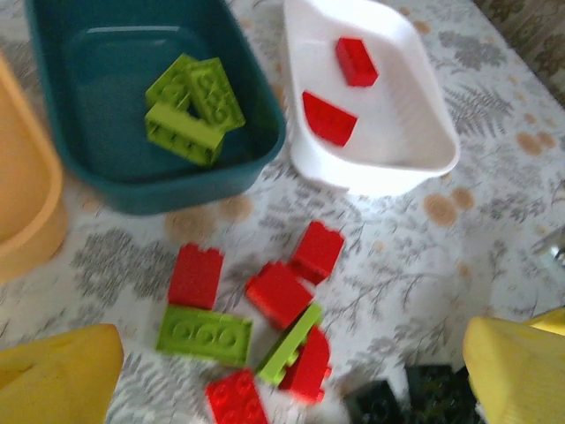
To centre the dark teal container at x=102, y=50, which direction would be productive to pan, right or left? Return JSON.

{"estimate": "left"}

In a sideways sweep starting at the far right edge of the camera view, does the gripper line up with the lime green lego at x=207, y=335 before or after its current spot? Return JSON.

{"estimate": "after"}

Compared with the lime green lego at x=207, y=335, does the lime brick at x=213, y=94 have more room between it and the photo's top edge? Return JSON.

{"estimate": "no"}

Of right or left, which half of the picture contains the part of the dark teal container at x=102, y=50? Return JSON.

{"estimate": "left"}

